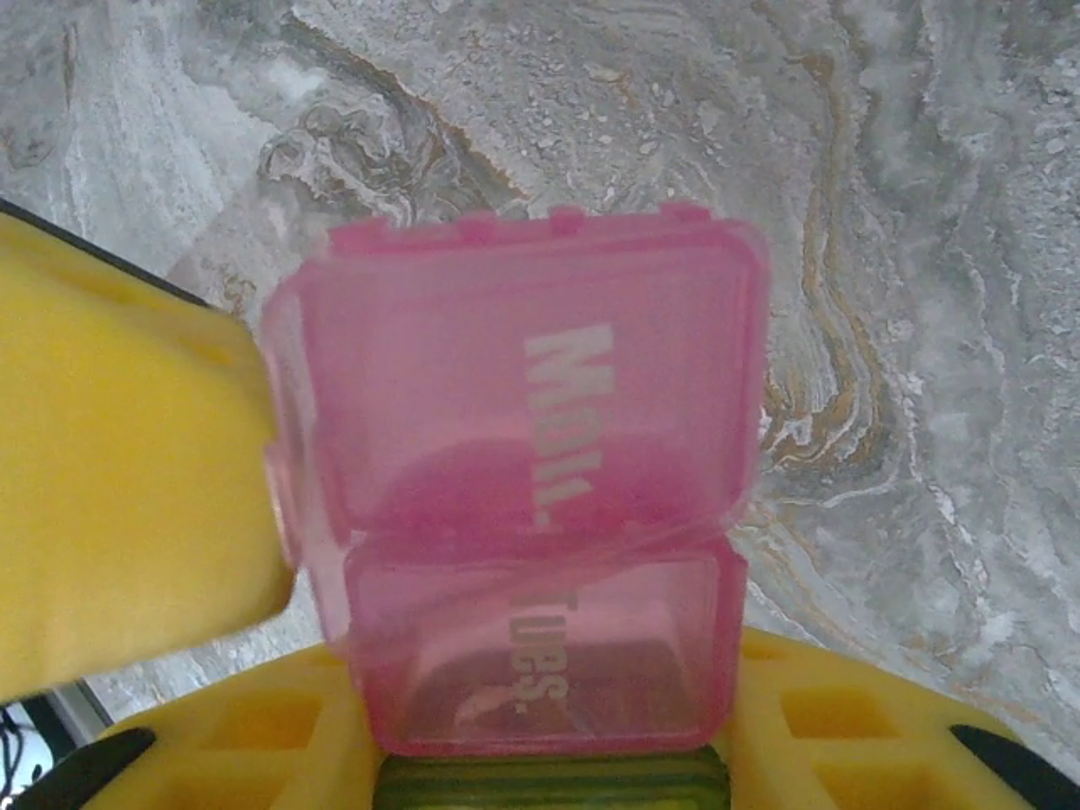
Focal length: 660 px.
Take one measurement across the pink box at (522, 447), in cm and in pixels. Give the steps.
True span ≈ 5.3 cm
Edges: (510, 224), (539, 753)
Apparent span = √((539 − 510)² + (753 − 224)²) = 530 px
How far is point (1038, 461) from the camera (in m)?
0.165
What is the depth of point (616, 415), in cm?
6.1
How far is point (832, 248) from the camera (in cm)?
19.0
